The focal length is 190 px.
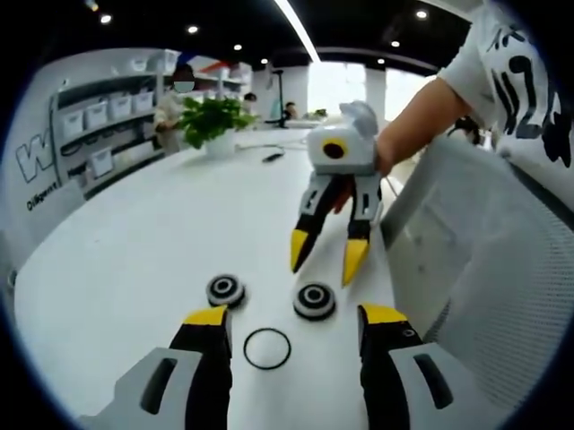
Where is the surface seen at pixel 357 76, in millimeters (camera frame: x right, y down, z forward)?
(1634, -3593, 3584)

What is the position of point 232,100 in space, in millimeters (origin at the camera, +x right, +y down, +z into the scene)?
(-257, -517, 684)

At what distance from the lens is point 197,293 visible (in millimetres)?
197

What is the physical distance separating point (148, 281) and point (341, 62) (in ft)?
17.871

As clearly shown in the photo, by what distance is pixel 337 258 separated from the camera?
247mm

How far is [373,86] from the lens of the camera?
3579 mm

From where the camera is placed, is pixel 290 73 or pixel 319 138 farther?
pixel 290 73

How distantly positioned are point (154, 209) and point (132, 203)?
14.8 centimetres

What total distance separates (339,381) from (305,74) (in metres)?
5.451

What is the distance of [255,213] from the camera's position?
1.149 feet

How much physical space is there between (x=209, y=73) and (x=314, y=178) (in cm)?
381.7

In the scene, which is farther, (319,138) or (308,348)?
(319,138)

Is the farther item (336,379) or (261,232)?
(261,232)

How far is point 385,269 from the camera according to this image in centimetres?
22.4

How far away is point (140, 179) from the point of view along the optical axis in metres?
0.656

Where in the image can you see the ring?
(247,350)

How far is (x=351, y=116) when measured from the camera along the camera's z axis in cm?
17.7

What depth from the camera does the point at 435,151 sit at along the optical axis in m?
0.219
